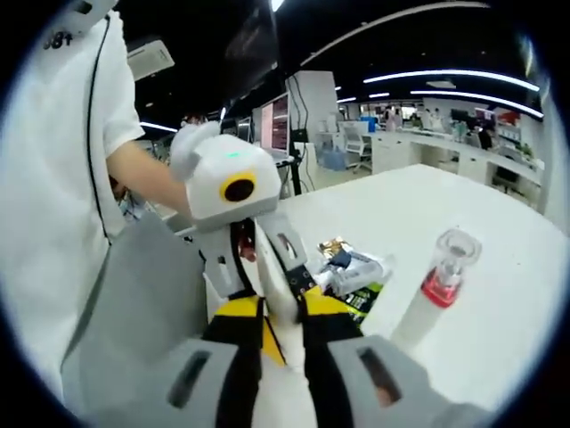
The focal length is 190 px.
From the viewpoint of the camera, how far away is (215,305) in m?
0.279

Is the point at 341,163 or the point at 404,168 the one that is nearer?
the point at 404,168

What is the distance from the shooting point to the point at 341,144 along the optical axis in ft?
11.148

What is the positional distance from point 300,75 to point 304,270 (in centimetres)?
513.2

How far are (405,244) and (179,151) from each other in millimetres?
416

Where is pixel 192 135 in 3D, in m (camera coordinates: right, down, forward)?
(-0.068, -0.059, 0.120)

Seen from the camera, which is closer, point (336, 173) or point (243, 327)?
point (243, 327)

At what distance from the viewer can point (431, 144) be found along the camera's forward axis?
5.492 feet

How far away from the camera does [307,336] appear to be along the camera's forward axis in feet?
0.226

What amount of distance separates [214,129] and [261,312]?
0.137 meters

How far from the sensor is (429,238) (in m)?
0.326

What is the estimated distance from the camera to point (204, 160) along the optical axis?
0.114 m

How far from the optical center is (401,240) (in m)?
0.349

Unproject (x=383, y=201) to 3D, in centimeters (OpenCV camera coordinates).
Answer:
(31.2, -3.5, 52.5)

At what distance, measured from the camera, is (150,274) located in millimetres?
215

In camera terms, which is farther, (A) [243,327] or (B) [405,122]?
(B) [405,122]

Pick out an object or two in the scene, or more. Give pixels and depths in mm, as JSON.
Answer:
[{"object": "tube", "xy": [283, 312], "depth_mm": 102}]

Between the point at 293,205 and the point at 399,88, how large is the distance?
5.503m
